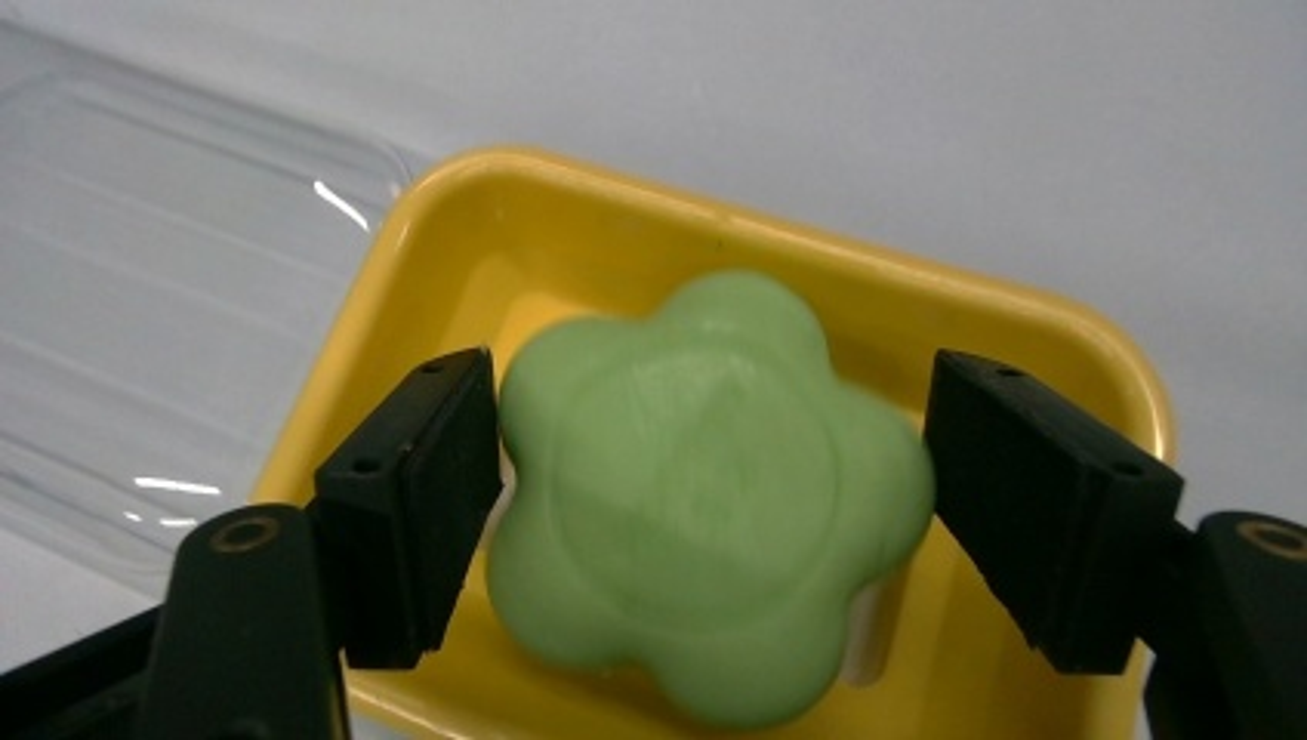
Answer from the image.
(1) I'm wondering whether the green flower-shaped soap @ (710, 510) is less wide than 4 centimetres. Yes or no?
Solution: No.
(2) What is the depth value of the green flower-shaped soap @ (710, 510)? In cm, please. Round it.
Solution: I'd say 9 centimetres.
